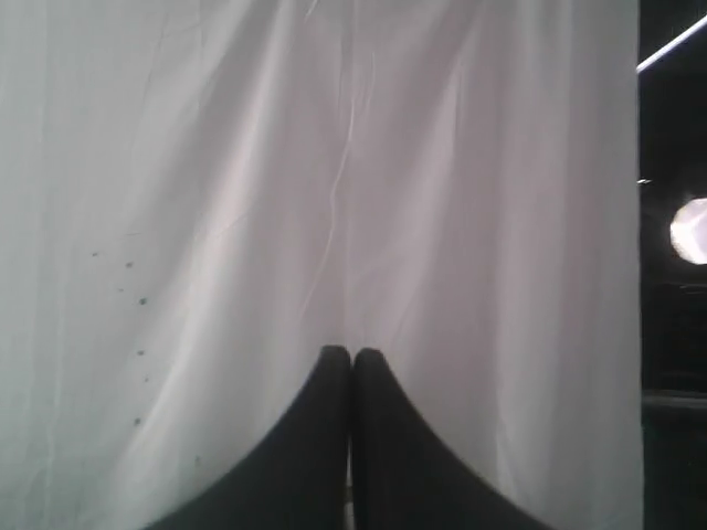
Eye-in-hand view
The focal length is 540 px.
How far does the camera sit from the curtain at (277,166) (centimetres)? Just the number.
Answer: 47.2
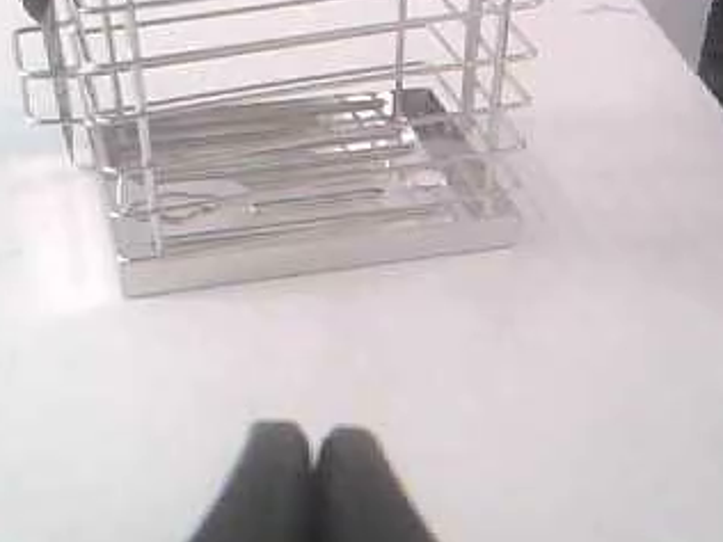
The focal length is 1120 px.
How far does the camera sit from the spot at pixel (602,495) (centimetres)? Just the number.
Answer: 31.3
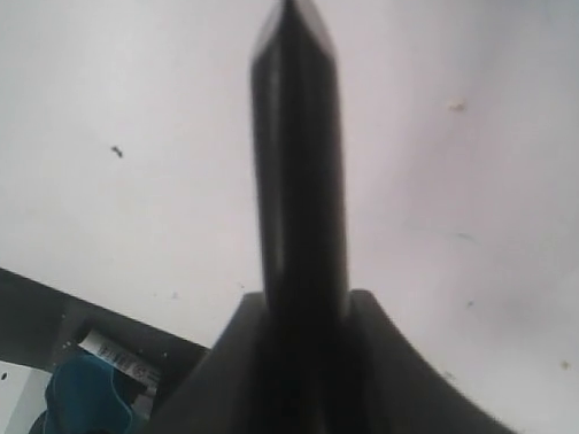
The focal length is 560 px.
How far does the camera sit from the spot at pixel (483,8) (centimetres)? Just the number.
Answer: 9.6
